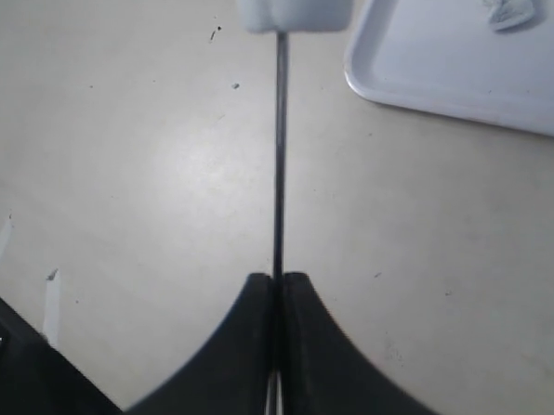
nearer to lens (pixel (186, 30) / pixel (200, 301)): pixel (200, 301)
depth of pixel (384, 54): 12in
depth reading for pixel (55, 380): 15in
